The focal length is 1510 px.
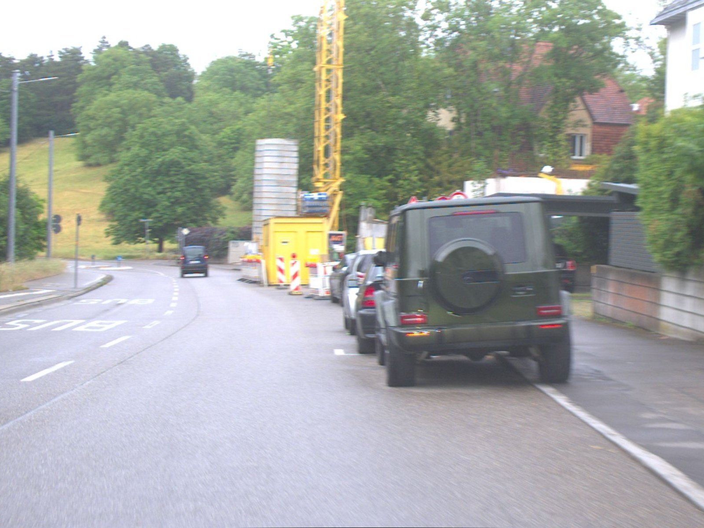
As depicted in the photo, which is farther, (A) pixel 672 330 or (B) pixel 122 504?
(A) pixel 672 330

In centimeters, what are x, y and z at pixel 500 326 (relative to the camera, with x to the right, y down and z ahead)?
(151, 63, 1540)

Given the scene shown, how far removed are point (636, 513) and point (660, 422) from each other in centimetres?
423

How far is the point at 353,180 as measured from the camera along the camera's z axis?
240 ft

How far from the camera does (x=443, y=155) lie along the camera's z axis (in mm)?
79226

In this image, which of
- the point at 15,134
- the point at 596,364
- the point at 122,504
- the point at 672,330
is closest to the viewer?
the point at 122,504

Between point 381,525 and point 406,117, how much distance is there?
69.9 m

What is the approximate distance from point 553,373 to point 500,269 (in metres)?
1.60

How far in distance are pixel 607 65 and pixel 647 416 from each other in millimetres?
68143

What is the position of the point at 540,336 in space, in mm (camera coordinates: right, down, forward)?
(1912, 737, 15325)

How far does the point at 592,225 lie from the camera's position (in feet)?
158

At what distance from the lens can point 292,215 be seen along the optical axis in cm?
7120

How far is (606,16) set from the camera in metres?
78.1

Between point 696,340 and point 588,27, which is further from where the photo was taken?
point 588,27

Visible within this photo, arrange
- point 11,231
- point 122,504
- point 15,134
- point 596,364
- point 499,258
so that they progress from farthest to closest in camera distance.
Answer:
point 15,134, point 11,231, point 596,364, point 499,258, point 122,504

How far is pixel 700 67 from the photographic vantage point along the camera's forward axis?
42596mm

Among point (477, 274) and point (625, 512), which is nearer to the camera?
point (625, 512)

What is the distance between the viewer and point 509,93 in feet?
251

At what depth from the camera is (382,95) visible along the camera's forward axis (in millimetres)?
77475

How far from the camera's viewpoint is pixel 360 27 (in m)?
75.8

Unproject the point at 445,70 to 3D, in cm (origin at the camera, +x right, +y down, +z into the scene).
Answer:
(477, -979, 7678)

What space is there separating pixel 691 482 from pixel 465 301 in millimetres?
5798

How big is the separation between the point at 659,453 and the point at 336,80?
207ft
